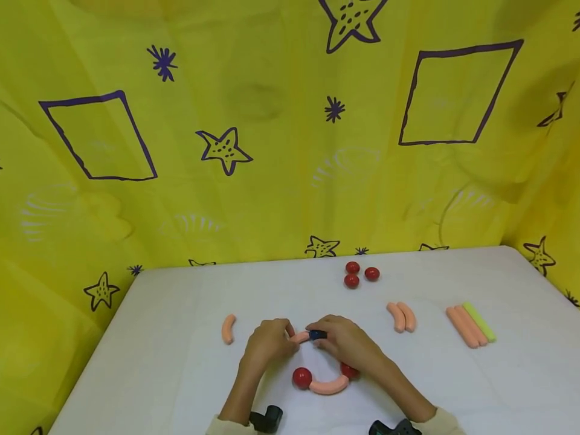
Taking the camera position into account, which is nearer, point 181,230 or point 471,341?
point 471,341

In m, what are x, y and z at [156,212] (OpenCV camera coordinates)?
(-0.305, -0.012, 0.636)

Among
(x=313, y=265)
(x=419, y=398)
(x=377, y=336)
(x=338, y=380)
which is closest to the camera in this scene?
(x=419, y=398)

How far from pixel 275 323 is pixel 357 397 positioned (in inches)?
7.34

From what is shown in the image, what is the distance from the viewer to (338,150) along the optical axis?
0.559 metres

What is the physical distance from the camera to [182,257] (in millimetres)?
754

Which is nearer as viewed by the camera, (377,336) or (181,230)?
(377,336)

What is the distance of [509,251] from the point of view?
72.9 cm

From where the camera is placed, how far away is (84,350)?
57.3 centimetres

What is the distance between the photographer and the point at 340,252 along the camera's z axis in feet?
2.510

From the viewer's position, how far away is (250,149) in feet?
1.741

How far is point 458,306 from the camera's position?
602 millimetres

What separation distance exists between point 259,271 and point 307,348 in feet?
0.830

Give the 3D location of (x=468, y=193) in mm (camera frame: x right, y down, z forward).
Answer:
(388, -59, 645)

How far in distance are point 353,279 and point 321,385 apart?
0.831 ft

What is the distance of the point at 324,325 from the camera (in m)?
0.547

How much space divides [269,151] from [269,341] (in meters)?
0.375

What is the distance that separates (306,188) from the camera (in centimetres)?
61.2

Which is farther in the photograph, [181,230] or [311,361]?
[181,230]

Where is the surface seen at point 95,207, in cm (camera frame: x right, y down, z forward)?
(-43.1, -2.4, 60.8)

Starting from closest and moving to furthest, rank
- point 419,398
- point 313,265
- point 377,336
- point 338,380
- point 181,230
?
point 419,398
point 338,380
point 377,336
point 181,230
point 313,265

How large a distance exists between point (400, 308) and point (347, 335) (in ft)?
0.565

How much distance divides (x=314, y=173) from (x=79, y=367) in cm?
64.2
